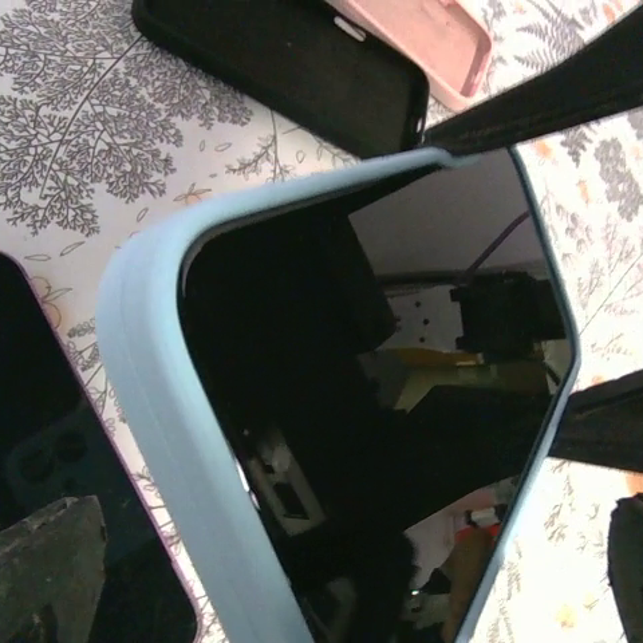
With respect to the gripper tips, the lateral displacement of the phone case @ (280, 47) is 4 cm left.
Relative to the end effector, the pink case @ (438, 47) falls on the right.
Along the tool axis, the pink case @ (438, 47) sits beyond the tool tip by 33 cm.
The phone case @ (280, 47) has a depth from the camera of 29 cm.
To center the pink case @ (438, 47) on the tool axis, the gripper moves 5 cm right and 7 cm up.
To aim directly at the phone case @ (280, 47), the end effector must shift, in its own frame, up.
